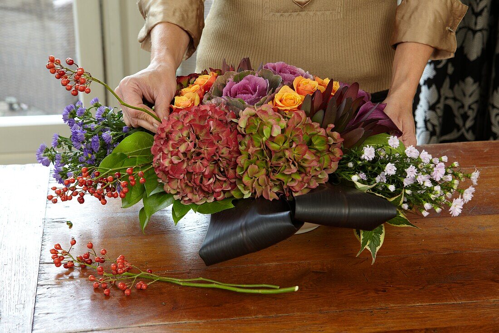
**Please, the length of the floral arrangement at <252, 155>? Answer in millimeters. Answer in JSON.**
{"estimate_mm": 700}

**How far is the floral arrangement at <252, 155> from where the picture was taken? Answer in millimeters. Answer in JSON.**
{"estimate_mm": 1150}

